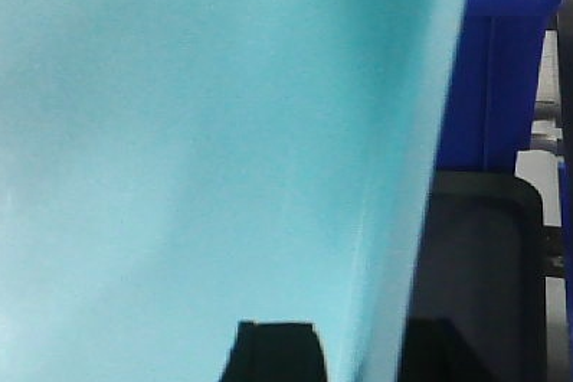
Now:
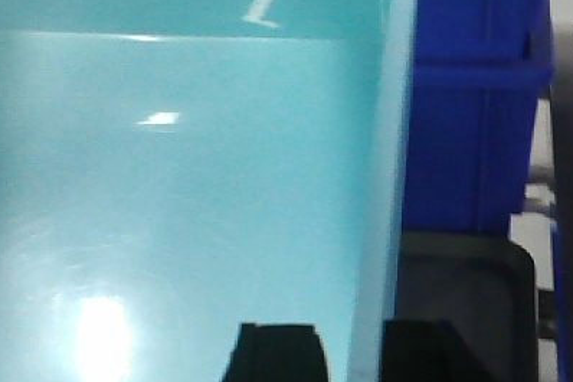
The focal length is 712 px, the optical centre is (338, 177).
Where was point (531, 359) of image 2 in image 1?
[539, 302]
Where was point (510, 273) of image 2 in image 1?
[518, 210]
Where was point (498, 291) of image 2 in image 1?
[504, 229]
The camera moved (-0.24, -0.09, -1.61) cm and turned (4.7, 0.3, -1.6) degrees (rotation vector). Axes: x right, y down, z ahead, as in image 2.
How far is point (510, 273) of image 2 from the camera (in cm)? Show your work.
Same point in image 1: (518, 210)
Lens distortion: small
Corrected for the turn = (518, 210) rotated by (-4.7, -0.3, 1.6) degrees = (514, 274)
Shift in x = 514 - 510 = 4 px, too small to triangulate
Depth by eye: about 52.8 cm
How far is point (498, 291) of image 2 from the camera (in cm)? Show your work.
Same point in image 1: (504, 229)
Lens distortion: small
Corrected for the turn = (504, 229) rotated by (-4.7, -0.3, 1.6) degrees = (499, 293)
Shift in y = 293 - 291 = 2 px, too small to triangulate
Depth by eye: about 51.9 cm
